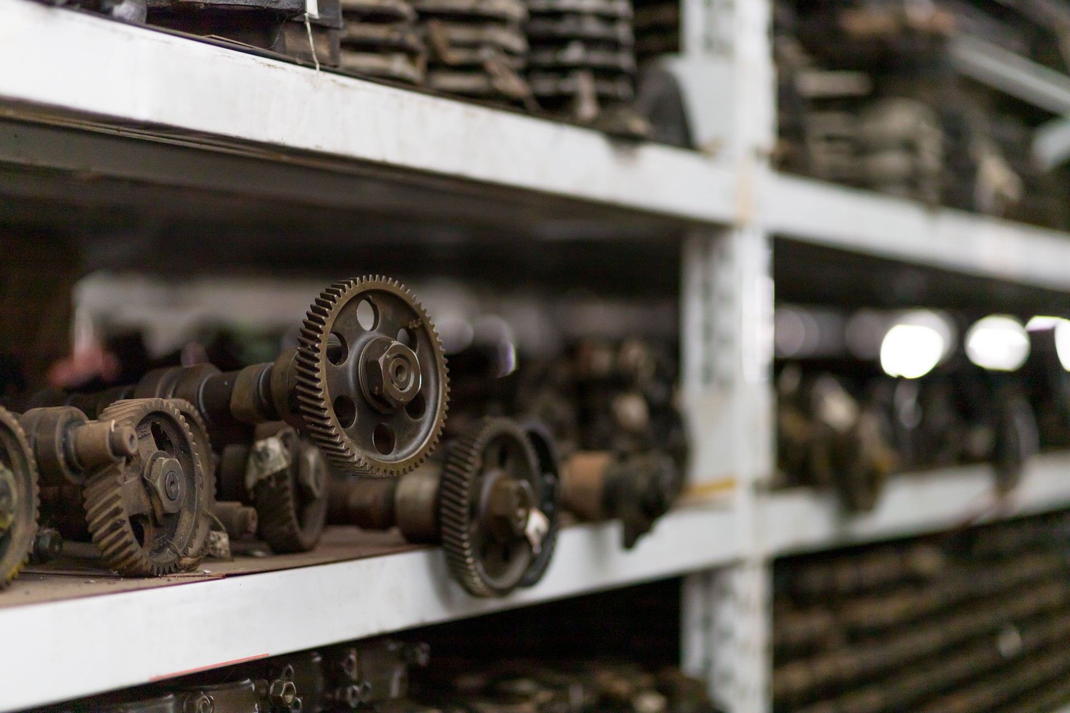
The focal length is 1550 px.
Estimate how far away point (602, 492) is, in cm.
152.8
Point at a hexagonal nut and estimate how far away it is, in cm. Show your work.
Position in the image: (389, 373)
Endpoints: (378, 337), (400, 406)
Span in the image = sqrt((400 - 378)^2 + (406 - 337)^2) = 72 px
Physical span ≈ 5.6 cm
Distance = focal length * physical span / span in the image = 1550 * 5.6 / 72 = 120.6 cm
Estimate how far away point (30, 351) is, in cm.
167.6
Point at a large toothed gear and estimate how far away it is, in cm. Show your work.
Position in the image: (371, 377)
Endpoints: (359, 279), (384, 475)
Span in the image = sqrt((384 - 359)^2 + (475 - 279)^2) = 198 px
Physical span ≈ 15.3 cm
Distance = focal length * physical span / span in the image = 1550 * 15.3 / 198 = 119.8 cm
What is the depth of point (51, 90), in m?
1.069
